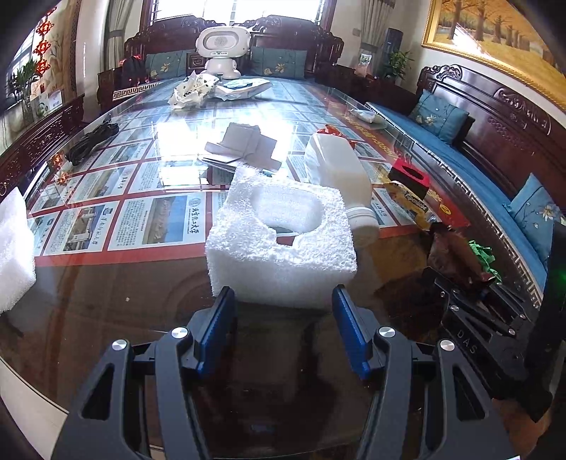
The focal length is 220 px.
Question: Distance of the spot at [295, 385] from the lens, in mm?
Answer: Roughly 111 millimetres

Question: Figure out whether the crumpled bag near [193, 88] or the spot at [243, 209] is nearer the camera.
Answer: The spot at [243, 209]

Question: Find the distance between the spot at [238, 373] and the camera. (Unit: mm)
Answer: Roughly 112 millimetres

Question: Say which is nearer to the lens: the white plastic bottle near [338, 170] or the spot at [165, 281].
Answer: The spot at [165, 281]

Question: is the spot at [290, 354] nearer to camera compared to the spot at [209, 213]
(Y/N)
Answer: Y

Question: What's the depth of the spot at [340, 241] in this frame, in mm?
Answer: Roughly 128 millimetres

